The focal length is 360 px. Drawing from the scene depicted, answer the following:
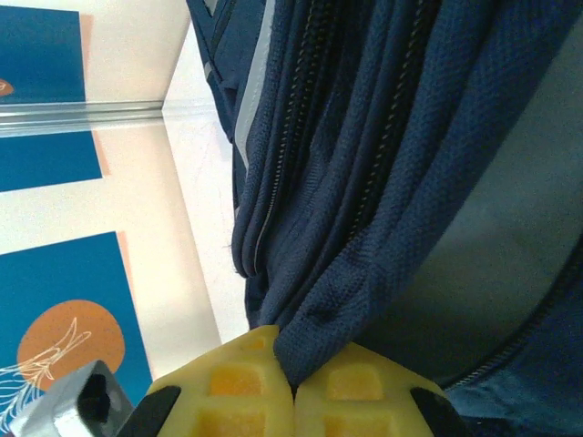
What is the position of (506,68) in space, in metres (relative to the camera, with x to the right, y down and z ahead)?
(0.033, -0.023, 0.054)

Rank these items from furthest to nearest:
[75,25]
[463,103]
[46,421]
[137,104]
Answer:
[137,104], [75,25], [46,421], [463,103]

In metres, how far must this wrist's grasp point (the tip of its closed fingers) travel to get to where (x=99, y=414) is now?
0.124

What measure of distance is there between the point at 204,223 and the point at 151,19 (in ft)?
1.029

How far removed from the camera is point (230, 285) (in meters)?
0.560

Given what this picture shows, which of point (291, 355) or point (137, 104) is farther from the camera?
point (137, 104)

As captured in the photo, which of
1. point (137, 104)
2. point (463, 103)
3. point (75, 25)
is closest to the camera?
point (463, 103)

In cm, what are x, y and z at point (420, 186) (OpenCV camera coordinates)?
(2.3, -0.6, 6.2)

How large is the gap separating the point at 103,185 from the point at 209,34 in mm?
483

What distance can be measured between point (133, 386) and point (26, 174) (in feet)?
1.406

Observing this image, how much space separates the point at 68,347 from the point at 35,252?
17.5 cm

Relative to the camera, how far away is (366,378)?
0.070m

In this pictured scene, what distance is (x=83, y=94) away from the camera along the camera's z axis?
2.099 ft

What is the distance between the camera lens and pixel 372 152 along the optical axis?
0.070 m

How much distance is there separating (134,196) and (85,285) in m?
0.189

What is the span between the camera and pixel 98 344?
2.085ft

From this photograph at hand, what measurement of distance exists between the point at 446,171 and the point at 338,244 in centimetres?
2.7

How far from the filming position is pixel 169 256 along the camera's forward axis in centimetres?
72.0

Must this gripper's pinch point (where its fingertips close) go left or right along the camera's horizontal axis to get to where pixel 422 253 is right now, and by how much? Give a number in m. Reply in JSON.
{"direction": "right", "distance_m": 0.021}

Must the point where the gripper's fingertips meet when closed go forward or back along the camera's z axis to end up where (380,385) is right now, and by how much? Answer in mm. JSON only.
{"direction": "back", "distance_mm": 29}

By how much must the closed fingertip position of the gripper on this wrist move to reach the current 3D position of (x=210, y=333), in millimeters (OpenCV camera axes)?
(-162, 201, 633)

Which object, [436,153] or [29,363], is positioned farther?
[29,363]

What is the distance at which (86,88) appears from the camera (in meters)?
0.623

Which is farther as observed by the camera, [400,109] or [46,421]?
[46,421]

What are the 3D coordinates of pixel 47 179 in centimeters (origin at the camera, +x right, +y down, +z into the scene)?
(-44.2, -7.1, 64.8)

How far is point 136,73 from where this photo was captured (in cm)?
61.8

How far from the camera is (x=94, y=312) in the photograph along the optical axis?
64.2cm
